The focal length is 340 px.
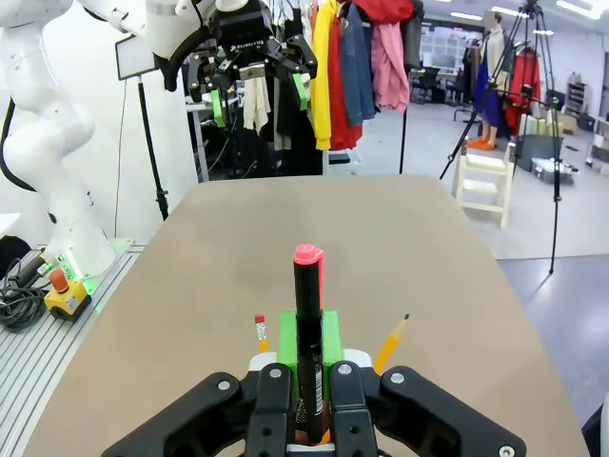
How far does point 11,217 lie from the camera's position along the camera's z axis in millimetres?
856

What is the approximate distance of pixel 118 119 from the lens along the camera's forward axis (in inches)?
53.49

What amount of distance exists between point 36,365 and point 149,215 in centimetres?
124.3

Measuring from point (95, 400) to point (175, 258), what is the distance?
11.29 inches

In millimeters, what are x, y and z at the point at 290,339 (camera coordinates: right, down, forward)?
(-5, 39, 126)

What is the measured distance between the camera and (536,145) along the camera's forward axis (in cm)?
323.2

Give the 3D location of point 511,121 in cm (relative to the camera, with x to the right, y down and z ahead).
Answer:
(255.4, -142.3, 357.2)

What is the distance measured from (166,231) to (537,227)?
8.932 ft

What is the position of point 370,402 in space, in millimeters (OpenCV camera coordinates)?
(21, 53, 101)

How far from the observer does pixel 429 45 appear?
5127mm

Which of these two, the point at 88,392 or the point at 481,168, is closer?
the point at 88,392

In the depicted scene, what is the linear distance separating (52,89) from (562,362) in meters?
2.174

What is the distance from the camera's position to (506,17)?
4.638m

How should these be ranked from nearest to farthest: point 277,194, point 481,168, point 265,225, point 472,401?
1. point 472,401
2. point 265,225
3. point 277,194
4. point 481,168

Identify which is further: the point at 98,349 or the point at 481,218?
the point at 481,218

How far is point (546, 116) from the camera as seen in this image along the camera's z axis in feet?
10.739

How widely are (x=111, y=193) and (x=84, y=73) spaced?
1.881 ft

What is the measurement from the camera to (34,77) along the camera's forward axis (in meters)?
0.518

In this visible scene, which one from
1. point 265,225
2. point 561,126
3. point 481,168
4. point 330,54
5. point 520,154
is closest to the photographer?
point 265,225

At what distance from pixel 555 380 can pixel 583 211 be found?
10.560 ft

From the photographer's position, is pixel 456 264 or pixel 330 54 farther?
pixel 330 54

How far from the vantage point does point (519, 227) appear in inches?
92.64

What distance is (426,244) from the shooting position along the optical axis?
0.551 metres
